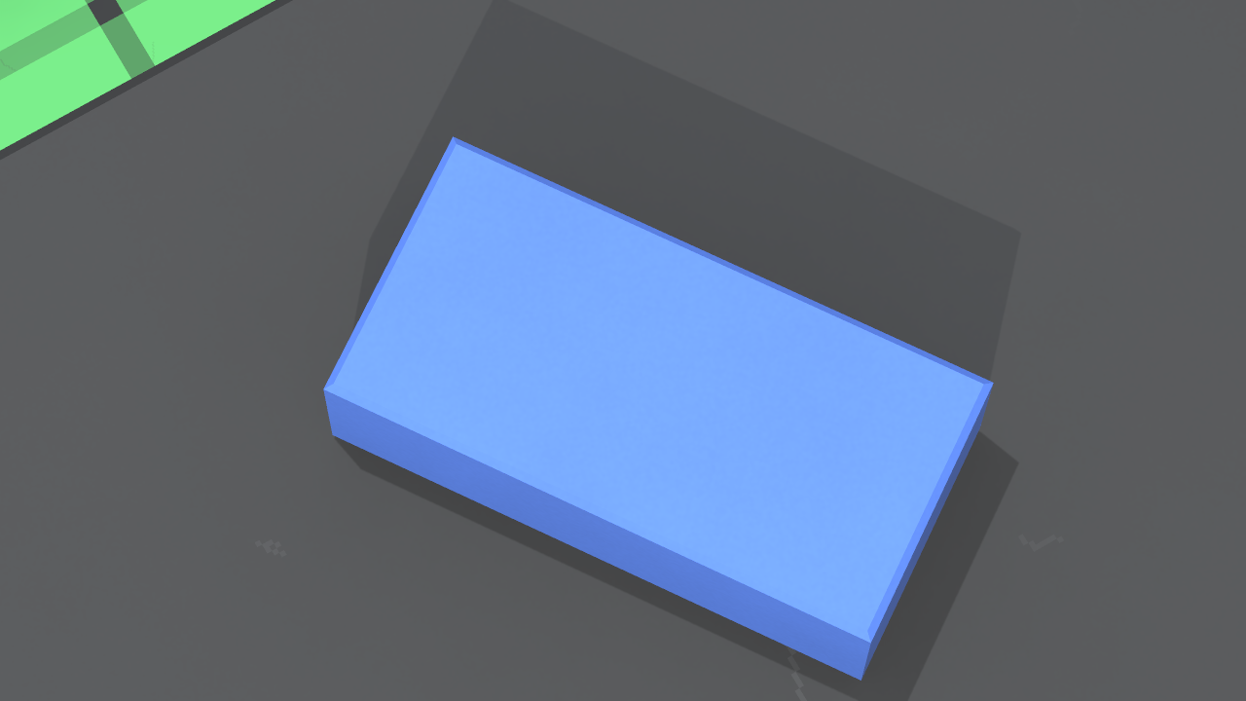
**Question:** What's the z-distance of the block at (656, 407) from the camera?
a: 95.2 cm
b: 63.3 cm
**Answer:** b

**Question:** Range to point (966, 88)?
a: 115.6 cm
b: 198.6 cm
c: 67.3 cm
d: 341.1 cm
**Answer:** c

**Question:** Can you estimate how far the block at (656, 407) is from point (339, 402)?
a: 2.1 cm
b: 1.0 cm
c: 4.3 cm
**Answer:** c

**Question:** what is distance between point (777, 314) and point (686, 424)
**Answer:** 2.0 cm

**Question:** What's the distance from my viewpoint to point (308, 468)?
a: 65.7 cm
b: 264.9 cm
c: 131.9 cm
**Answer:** a

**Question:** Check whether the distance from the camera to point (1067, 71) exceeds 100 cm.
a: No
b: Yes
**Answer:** a

